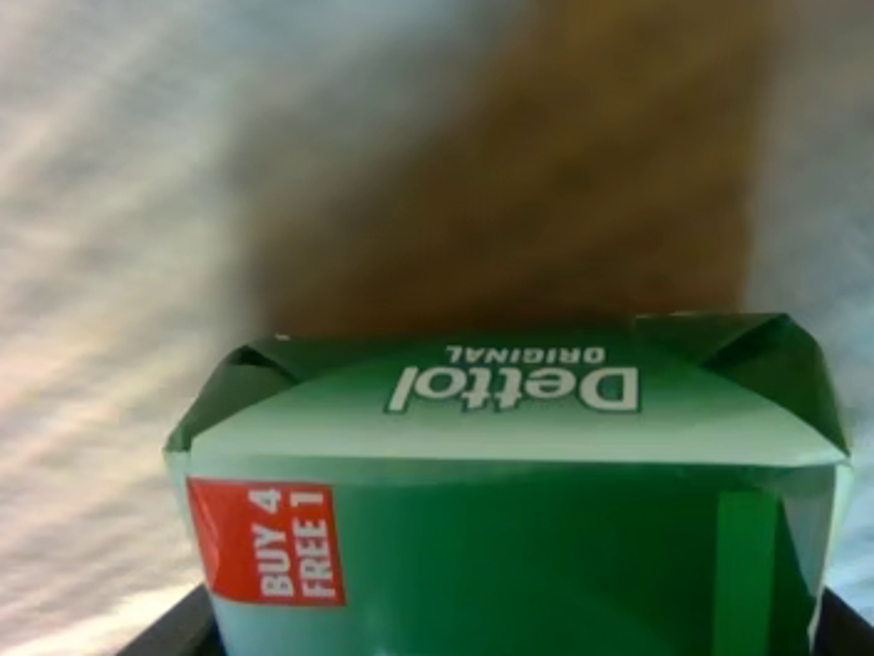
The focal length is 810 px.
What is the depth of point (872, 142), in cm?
7.5
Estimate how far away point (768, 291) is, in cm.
8.3
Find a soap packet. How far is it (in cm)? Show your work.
Position in the image: (517, 523)
Opposite edges: (194, 530), (833, 530)
Size in pixels = 833 − 194 = 639 px
Physical size ≈ 5.0 cm
Depth = focal length × physical size / size in pixels = 810 × 5.0 / 639 = 6.3 cm
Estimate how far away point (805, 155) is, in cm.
7.6
